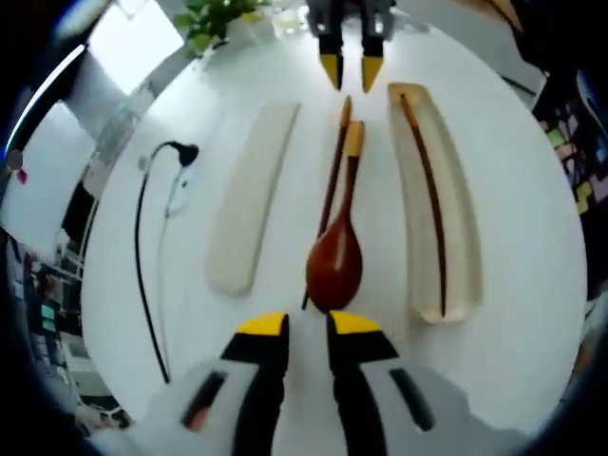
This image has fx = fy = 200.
Input: Looking at this photo, what's the depth of the spot at (434, 290)? (in inches)
Output: The distance from the camera to the spot at (434, 290) is 4.6 inches.
Input: Is the spot at (317, 116) located more distant from the camera compared to the spot at (345, 196)? True or false?
Output: true
Input: Could you estimate how far the spot at (445, 220) is from the camera? (in inches)
Output: The spot at (445, 220) sits 5.2 inches from the camera.
Input: distance from camera to the spot at (424, 121)? (in inches)
Output: In this image, the depth of the spot at (424, 121) is roughly 6.6 inches.
Input: Please report the distance between the lens and the spot at (267, 227). (in inches)
Output: The depth of the spot at (267, 227) is 6.7 inches.
